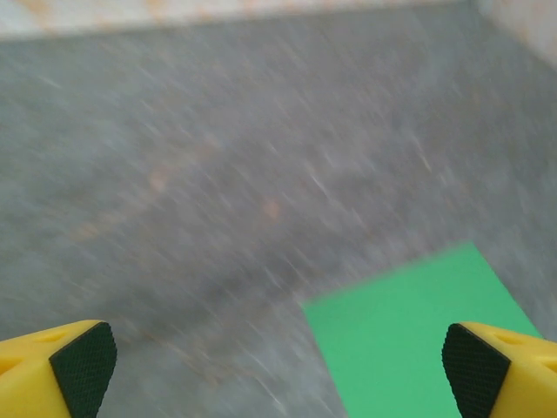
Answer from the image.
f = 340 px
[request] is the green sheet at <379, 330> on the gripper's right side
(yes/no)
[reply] yes
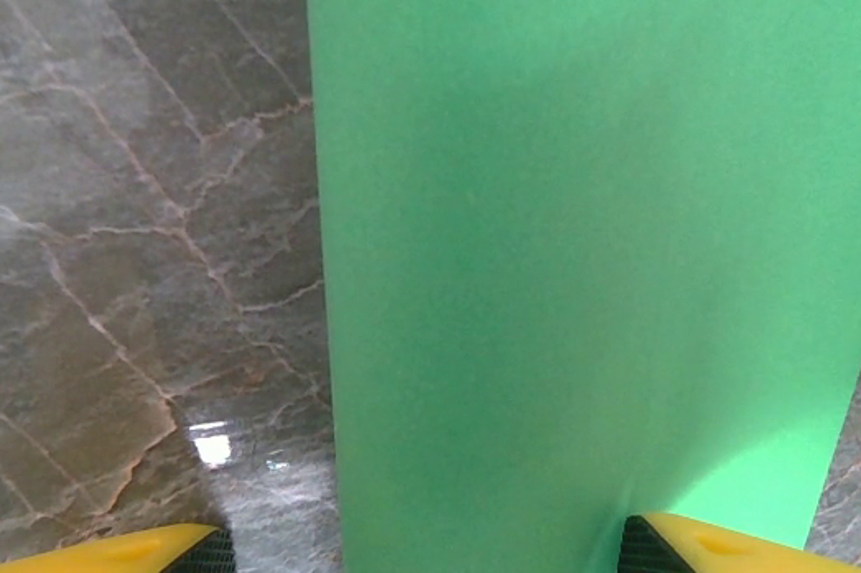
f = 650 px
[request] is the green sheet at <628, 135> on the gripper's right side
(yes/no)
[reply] yes
